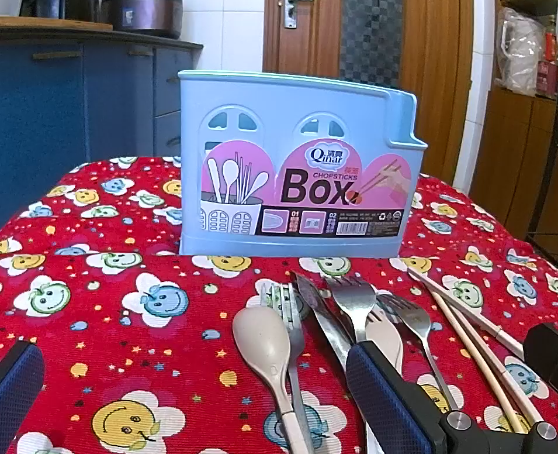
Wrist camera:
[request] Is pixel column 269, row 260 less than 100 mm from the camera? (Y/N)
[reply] N.
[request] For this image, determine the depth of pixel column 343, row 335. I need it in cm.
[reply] 18.7 cm.
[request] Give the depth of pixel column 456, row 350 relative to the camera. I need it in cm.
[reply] 19.9 cm.
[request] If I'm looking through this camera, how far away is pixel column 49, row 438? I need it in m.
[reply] 0.107 m.
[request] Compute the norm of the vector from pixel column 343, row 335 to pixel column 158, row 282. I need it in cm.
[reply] 11.7 cm.
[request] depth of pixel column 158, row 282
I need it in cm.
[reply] 21.5 cm.
